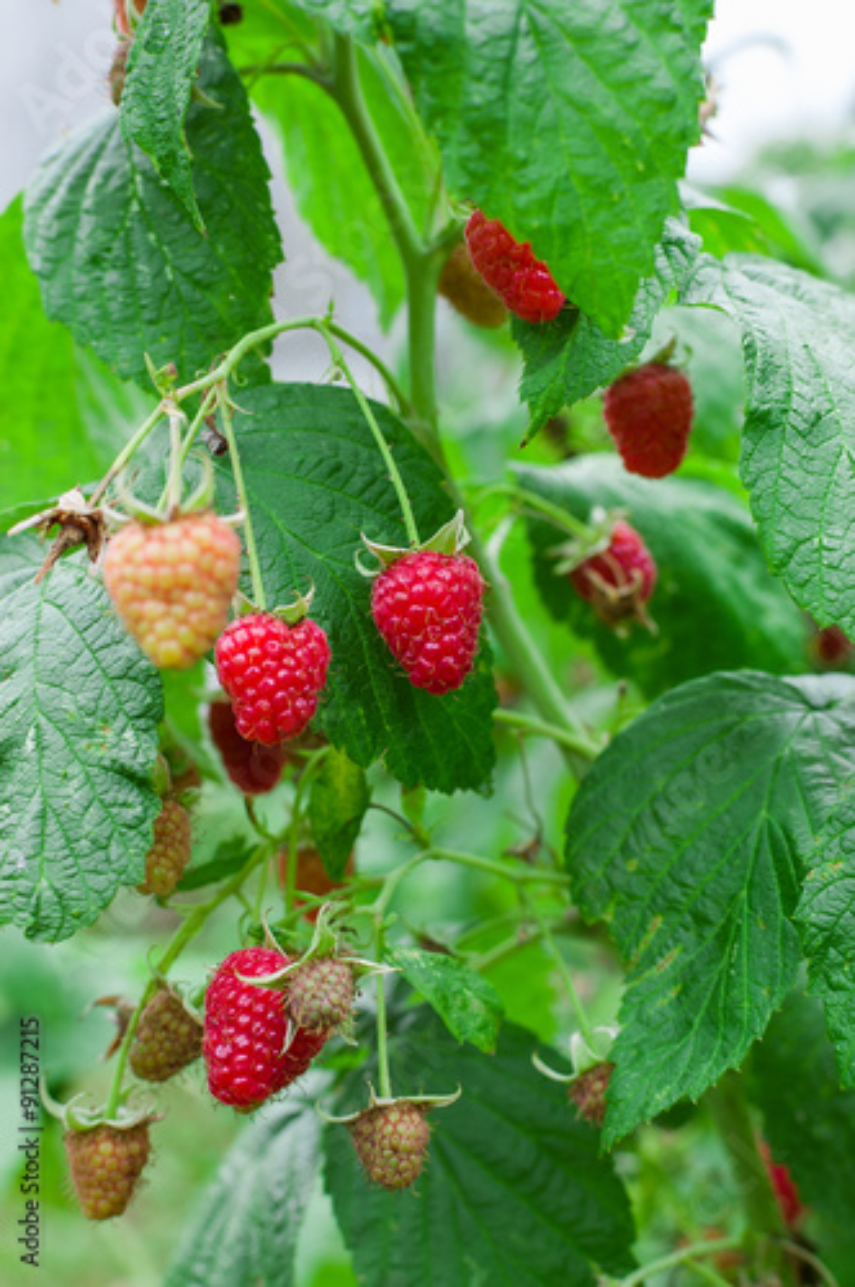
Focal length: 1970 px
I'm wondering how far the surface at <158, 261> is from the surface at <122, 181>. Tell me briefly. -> Close to 1.7 centimetres.
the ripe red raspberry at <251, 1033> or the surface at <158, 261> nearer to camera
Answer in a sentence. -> I'd say the ripe red raspberry at <251, 1033>.
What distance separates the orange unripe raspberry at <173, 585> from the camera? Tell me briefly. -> Somewhere near 24.9 centimetres.
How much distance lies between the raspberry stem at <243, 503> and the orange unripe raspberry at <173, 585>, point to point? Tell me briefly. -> Just about 2.4 centimetres.
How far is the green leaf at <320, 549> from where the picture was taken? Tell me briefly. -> Maybe 30.8 centimetres.
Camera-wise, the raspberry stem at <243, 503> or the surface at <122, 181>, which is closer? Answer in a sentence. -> The nearer one is the raspberry stem at <243, 503>.
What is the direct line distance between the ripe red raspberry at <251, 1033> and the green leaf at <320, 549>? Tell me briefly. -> About 7.5 centimetres apart.
